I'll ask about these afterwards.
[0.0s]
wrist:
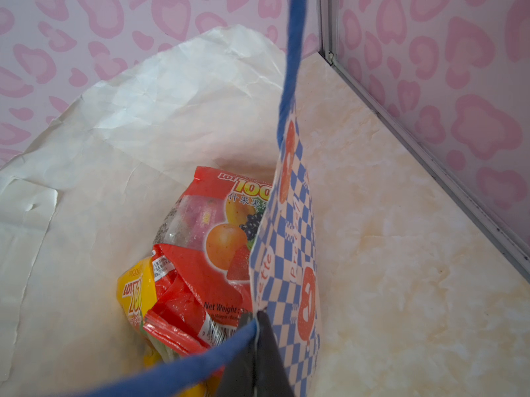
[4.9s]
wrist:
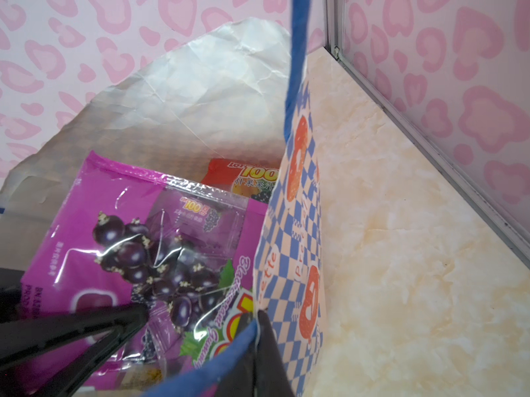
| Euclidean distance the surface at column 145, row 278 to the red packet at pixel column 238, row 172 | 14 centimeters. |
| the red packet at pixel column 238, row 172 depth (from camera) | 24 centimeters. |
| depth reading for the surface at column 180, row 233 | 13 centimeters. |
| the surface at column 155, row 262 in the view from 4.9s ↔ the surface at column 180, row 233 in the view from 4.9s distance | 2 centimeters. |
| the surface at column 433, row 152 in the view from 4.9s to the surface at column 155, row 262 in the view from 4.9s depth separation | 29 centimeters. |
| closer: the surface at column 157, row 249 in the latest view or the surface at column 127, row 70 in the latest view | The surface at column 157, row 249 in the latest view. |
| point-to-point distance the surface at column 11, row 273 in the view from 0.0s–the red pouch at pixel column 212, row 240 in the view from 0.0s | 15 centimeters. |
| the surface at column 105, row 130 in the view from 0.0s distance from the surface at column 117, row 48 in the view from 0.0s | 37 centimeters. |
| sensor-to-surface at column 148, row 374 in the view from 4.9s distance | 12 centimeters. |
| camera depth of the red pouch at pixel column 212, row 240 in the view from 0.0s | 18 centimeters. |
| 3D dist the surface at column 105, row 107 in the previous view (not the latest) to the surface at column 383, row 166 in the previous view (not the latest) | 38 centimeters. |
